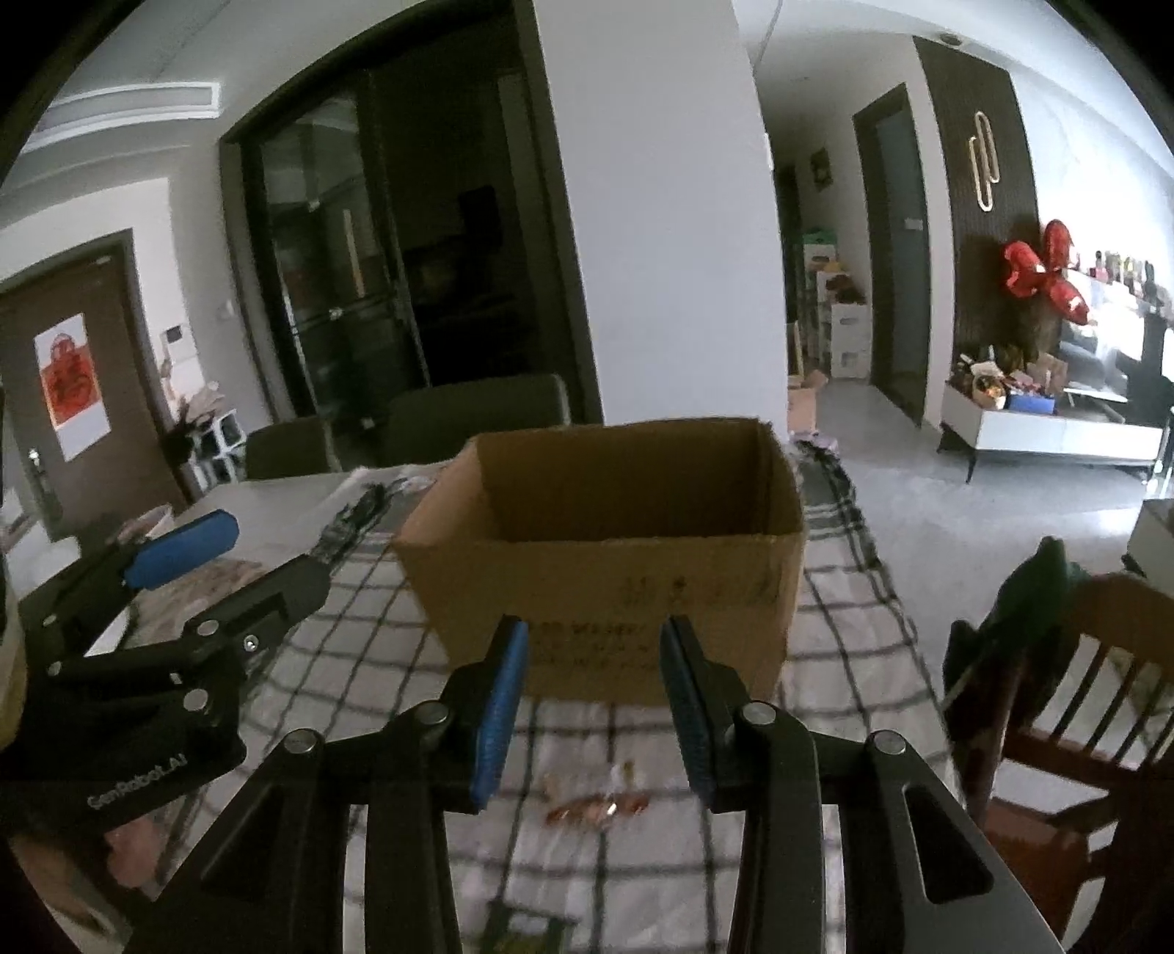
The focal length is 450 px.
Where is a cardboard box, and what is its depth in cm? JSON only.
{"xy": [580, 548], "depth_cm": 22.1}
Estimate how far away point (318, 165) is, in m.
1.188
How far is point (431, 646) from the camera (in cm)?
37.9
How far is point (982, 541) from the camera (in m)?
1.308
